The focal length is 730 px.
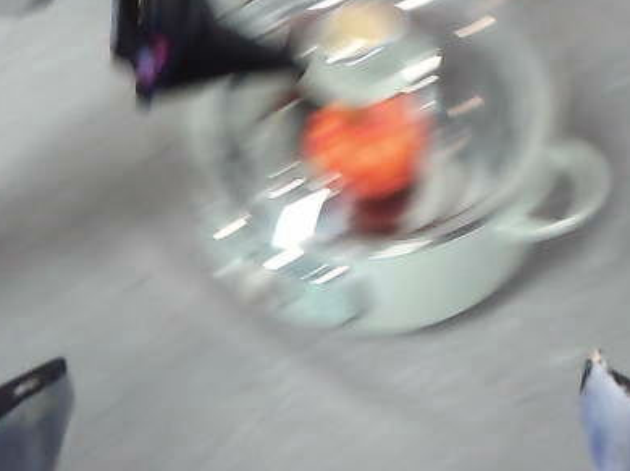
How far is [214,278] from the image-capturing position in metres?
0.568

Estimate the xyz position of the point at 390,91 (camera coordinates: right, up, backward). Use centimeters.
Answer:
(4.5, 8.6, -43.1)

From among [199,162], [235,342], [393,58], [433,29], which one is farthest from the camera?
[235,342]

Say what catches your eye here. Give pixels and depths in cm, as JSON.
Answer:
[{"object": "pot", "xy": [446, 279], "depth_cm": 45.1}]

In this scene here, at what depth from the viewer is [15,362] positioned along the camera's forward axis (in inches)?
21.58

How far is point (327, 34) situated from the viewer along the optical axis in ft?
1.388

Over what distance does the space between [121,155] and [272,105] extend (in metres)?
0.156

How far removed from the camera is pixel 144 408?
1.706ft

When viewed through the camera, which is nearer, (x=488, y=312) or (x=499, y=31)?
(x=499, y=31)

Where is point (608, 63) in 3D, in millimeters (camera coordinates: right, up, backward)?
(255, 150, -631)

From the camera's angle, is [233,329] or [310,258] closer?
[310,258]

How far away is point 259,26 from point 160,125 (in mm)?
171

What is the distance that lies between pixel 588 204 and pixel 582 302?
120mm

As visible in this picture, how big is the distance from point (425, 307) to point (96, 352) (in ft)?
0.816

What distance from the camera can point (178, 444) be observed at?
19.85 inches

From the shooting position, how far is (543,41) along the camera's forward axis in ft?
2.136

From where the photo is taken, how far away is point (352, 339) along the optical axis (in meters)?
0.530

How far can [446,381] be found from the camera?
507 millimetres
